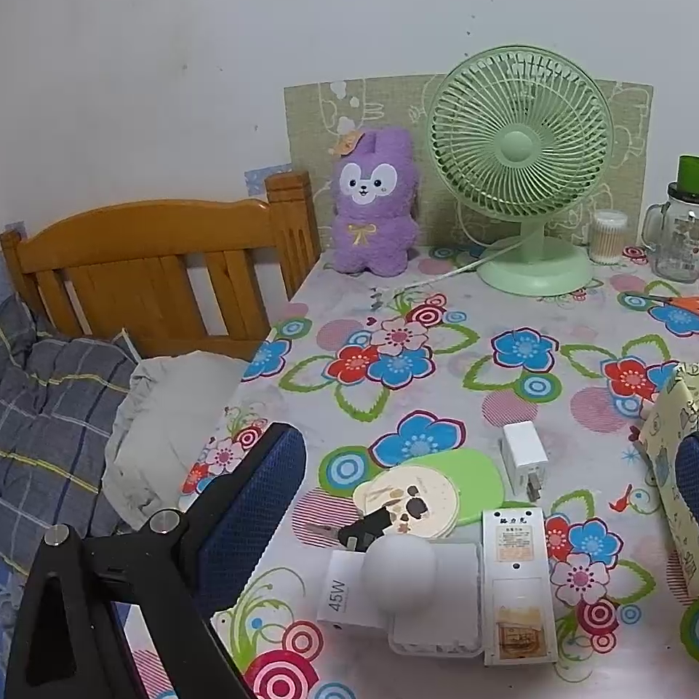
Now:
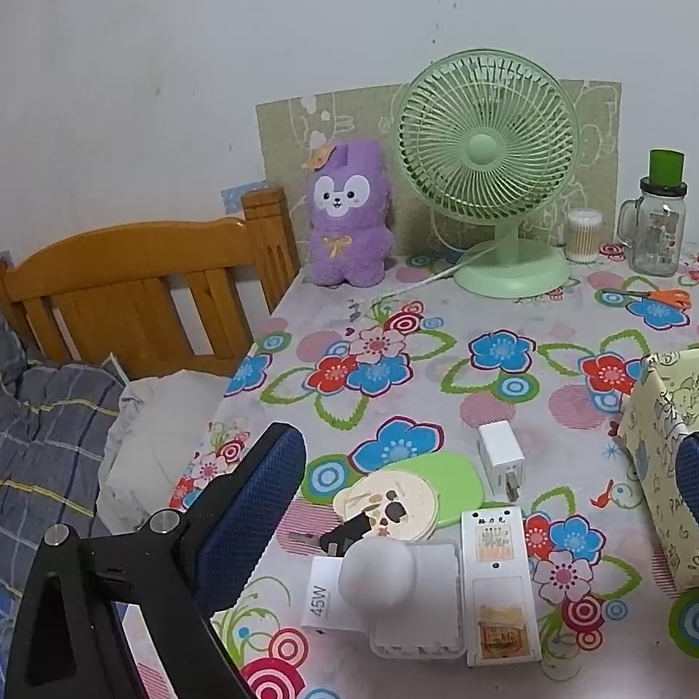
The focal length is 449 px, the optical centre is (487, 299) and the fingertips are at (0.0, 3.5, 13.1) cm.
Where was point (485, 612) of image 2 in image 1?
[504, 612]
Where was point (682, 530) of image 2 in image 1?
out of view
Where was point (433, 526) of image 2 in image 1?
[454, 524]
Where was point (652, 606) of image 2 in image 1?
[664, 611]
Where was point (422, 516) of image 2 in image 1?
[443, 513]
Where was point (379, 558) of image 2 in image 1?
[400, 555]
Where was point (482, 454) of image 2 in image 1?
[504, 453]
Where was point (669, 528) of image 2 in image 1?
[687, 536]
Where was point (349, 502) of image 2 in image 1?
[369, 496]
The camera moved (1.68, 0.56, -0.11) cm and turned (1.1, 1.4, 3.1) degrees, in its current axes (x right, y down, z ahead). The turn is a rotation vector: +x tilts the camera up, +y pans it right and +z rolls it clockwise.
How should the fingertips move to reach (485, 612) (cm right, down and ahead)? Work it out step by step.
Same point in image 1: (504, 612)
Lens distortion: too large to triangulate
Depth ≈ 22.7 cm
Right of the camera ≈ -0.1 cm
Down from the camera ≈ 19.2 cm
From the fingertips = (right, down, depth) - fingertips = (-0.1, 19.2, 22.7) - (0.0, 3.5, 13.1) = (-0.1, 15.7, 9.6) cm
Between the fingers? no
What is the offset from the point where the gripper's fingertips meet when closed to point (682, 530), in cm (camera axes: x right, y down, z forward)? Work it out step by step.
Same point in image 1: out of view, so can't triangulate
Depth ≈ 23.2 cm
Right of the camera ≈ 12.0 cm
Down from the camera ≈ 14.3 cm
From the fingertips = (right, down, depth) - fingertips = (12.0, 14.3, 23.2) - (0.0, 3.5, 13.1) = (12.0, 10.8, 10.1) cm
Between the fingers? no
